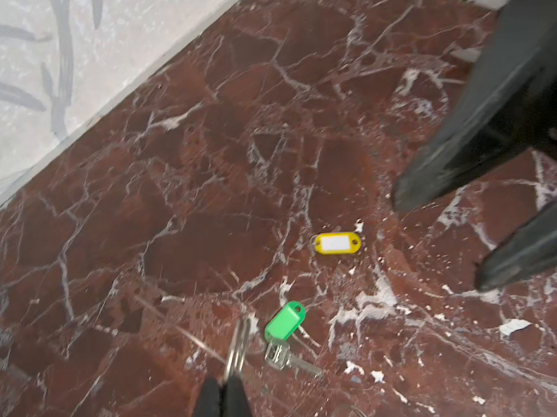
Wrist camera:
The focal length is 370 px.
Rotate this image 180 degrees: would the green-tagged key at (289, 317) then appear lower than the yellow oblong plastic tag at (329, 242)?
no
If y coordinates were measured upward from the bottom edge of the photo, which of the yellow oblong plastic tag at (329, 242) or the green-tagged key at (289, 317) would have the smaller y?
the green-tagged key
